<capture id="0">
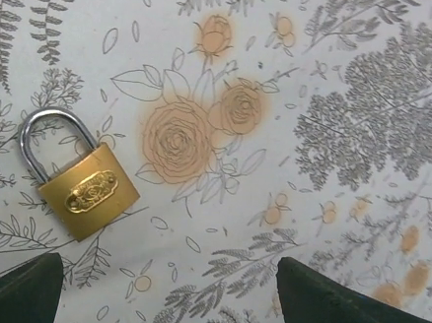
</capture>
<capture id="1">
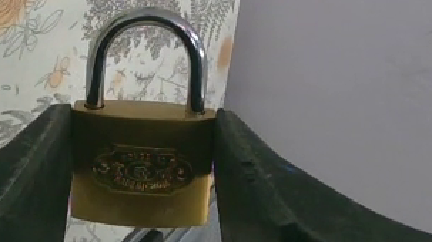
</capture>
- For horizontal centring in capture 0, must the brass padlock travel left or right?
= right
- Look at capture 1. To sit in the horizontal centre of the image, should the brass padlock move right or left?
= right
